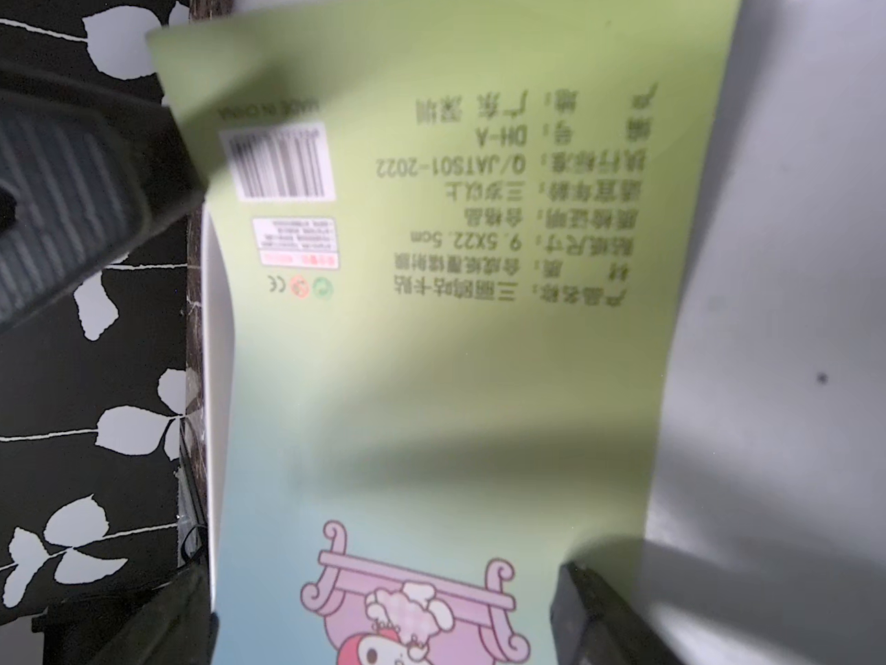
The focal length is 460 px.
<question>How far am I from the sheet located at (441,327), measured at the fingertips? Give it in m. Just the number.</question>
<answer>0.053</answer>
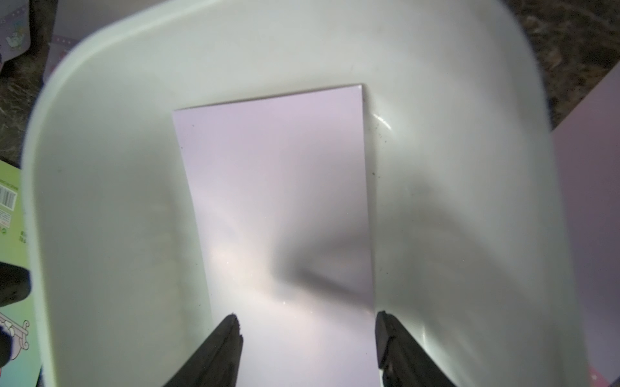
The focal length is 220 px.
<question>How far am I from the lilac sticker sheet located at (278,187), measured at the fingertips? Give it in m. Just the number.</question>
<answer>0.061</answer>
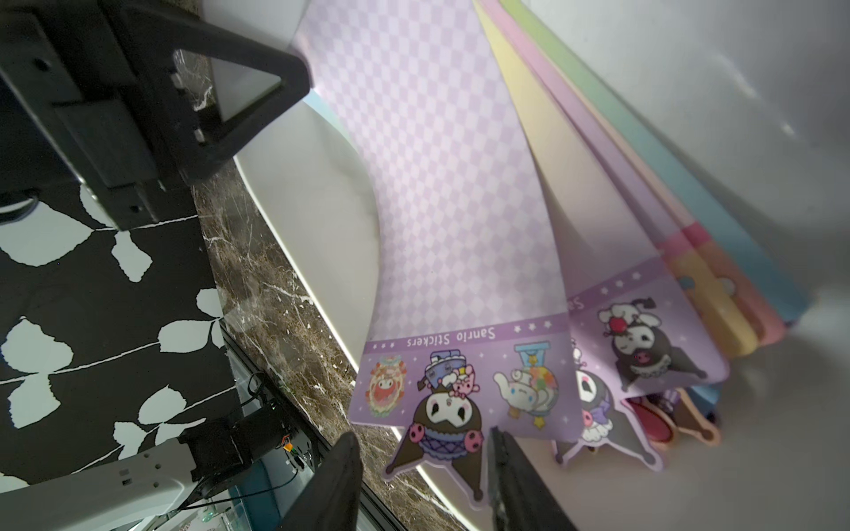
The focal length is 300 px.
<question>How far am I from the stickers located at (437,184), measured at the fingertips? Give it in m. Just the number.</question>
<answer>0.108</answer>
